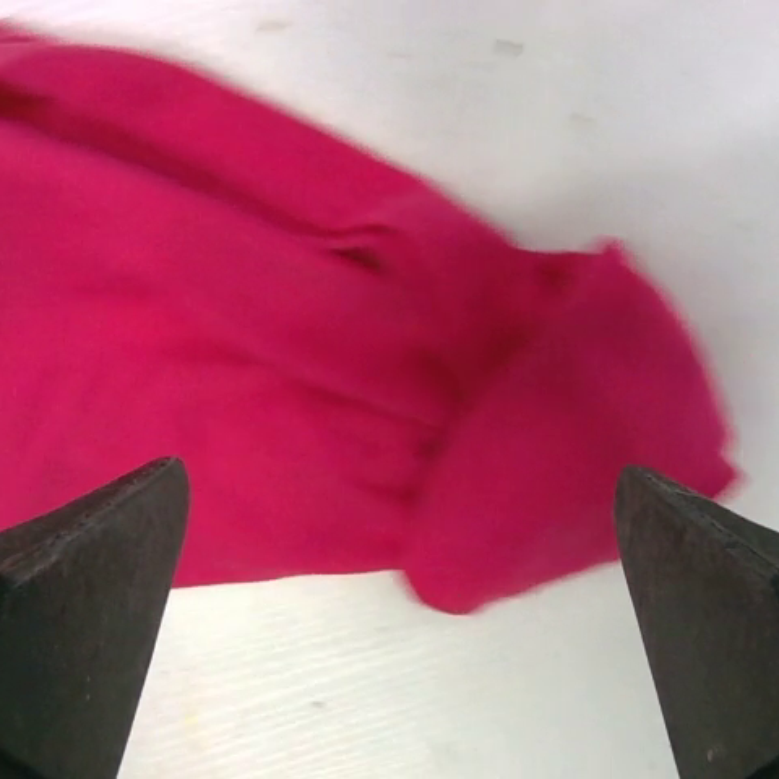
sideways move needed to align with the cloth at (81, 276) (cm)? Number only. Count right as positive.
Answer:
-11.0
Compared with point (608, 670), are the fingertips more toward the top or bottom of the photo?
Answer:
top
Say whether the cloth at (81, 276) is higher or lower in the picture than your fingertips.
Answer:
higher
